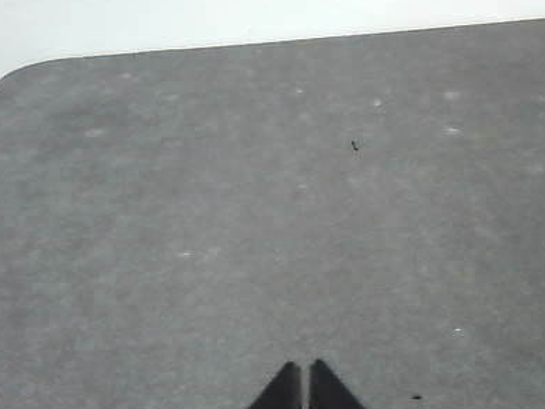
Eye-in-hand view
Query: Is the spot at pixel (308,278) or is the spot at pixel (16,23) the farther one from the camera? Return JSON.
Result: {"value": "spot at pixel (16,23)"}
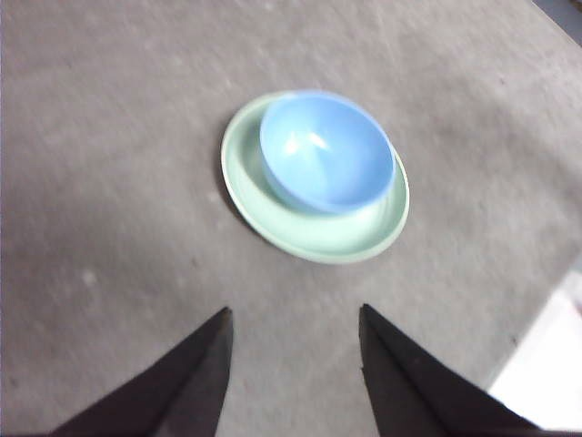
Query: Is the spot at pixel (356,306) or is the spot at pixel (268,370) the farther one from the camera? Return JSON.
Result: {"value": "spot at pixel (356,306)"}
